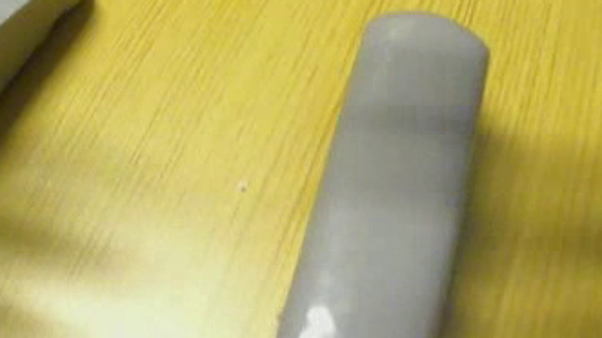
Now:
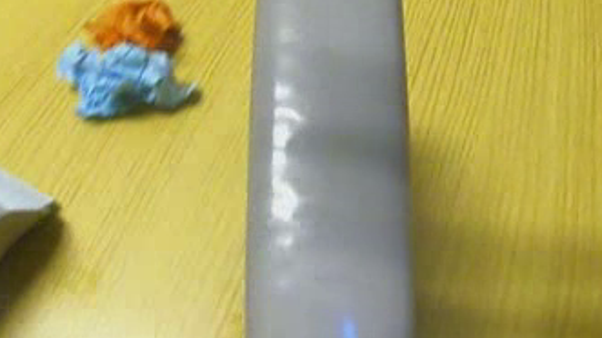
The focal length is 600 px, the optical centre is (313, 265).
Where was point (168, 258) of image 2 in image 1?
out of view
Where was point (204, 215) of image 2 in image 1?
out of view
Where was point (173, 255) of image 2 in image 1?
out of view
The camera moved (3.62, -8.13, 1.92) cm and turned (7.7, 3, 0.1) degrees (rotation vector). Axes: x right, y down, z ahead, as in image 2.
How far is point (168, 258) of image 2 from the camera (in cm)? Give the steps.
Match in image 1: out of view, so can't triangulate
Estimated depth ≈ 19.2 cm
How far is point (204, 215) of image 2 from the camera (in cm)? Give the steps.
Match in image 1: out of view, so can't triangulate
Estimated depth ≈ 19.8 cm
